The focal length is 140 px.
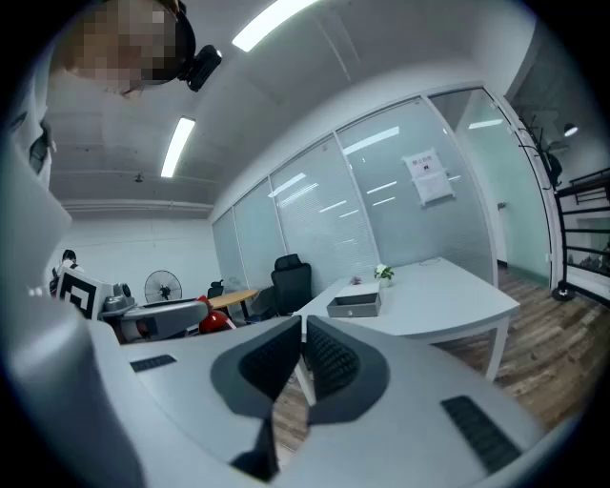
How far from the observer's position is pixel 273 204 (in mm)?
1974

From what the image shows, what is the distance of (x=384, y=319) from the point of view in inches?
19.64

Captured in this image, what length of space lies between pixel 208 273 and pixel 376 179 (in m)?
3.58

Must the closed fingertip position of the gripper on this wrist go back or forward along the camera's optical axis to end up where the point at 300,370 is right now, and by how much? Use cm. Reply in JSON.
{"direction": "forward", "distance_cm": 55.1}

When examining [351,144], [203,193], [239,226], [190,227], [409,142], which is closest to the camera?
[409,142]

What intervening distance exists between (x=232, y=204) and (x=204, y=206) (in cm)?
107.6

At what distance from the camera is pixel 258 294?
160.1 centimetres

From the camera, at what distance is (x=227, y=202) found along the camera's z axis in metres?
2.68

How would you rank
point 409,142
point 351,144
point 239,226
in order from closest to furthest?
point 409,142 → point 351,144 → point 239,226

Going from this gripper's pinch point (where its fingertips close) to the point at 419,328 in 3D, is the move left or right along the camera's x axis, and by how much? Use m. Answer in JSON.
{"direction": "right", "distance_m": 0.373}

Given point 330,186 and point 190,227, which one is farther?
point 190,227

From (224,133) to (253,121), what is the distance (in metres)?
0.63

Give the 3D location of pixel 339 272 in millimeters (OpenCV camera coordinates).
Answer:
(348, 289, 1526)

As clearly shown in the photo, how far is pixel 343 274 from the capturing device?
4.928ft

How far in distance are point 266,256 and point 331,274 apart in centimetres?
103.7

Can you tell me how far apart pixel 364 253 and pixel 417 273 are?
56.5cm

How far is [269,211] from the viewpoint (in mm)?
2019

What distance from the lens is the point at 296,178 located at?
1.74 meters

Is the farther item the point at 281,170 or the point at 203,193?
the point at 203,193

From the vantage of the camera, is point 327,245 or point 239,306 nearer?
point 327,245

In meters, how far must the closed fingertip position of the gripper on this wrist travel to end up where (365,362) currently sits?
0.06

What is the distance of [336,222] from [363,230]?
0.29 meters

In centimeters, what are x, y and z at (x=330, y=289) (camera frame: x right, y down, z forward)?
(19.3, 37.5, 119.5)

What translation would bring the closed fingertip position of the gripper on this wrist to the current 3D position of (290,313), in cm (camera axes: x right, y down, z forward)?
(-19.7, 74.0, 148.4)

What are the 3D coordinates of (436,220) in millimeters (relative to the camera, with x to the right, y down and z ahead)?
(1132, -220, 1013)

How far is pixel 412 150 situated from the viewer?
1042 millimetres

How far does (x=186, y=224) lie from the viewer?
2806 millimetres
